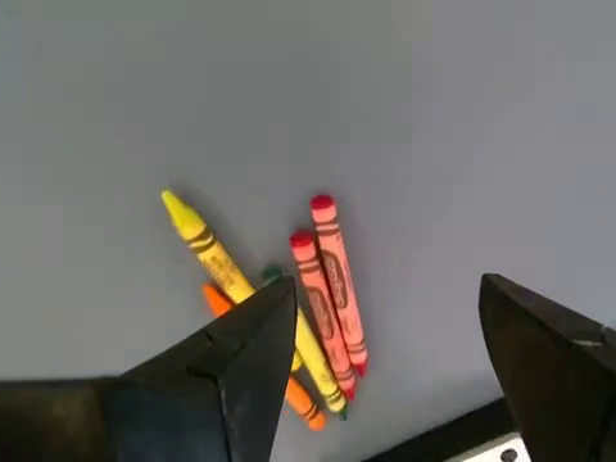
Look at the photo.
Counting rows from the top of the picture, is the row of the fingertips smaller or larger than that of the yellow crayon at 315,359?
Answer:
smaller
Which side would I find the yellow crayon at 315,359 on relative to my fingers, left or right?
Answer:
left
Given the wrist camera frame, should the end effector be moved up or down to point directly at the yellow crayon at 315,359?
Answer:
down
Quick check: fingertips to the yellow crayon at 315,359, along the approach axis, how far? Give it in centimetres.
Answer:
approx. 4.4cm
